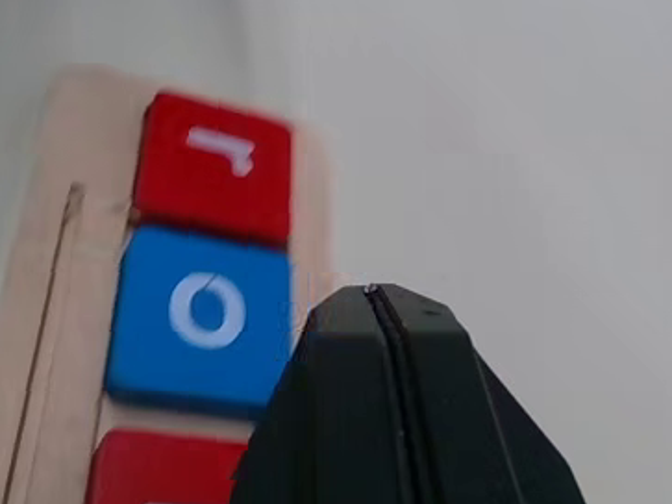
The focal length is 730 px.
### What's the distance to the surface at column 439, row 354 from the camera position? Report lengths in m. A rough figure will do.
0.07 metres

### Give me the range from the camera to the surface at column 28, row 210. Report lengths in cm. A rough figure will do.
13 centimetres

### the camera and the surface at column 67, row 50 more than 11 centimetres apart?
Yep

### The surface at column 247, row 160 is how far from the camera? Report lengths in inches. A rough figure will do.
6 inches

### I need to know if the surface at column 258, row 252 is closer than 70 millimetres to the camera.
Nope

